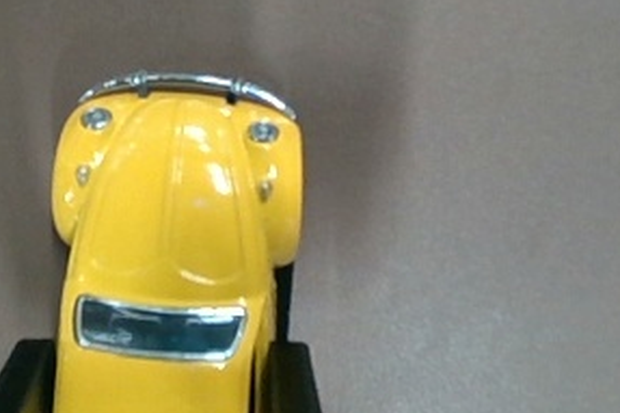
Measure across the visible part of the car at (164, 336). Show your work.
Real span ≈ 3.8 cm
Edges: (58, 334), (274, 339)
Span in pixels = √((274 − 58)² + (339 − 334)²) = 216 px
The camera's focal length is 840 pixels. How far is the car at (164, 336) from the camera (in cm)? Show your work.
Distance from the camera = focal length × real span ÷ span in pixels = 840 × 3.8 ÷ 216 = 14.8 cm
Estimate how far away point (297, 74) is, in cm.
16.8
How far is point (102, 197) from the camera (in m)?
0.147
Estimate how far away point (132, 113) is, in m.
0.153
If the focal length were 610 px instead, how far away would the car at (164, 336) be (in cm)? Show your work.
Distance from the camera = focal length × real span ÷ span in pixels = 610 × 3.8 ÷ 216 = 10.7 cm
